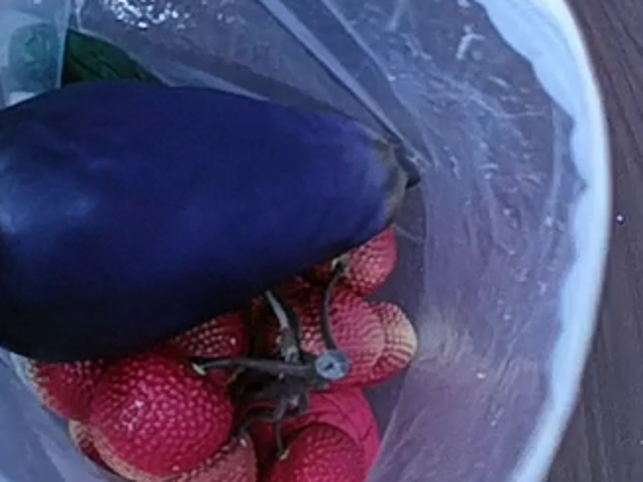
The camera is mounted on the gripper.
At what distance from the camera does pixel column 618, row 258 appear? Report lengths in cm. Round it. 40 centimetres
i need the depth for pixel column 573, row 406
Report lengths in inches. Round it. 14 inches
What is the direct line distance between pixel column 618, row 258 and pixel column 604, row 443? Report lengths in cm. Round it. 12 centimetres
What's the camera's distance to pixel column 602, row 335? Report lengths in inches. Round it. 15 inches
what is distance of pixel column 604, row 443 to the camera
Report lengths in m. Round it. 0.35 metres
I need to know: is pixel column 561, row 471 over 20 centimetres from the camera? yes
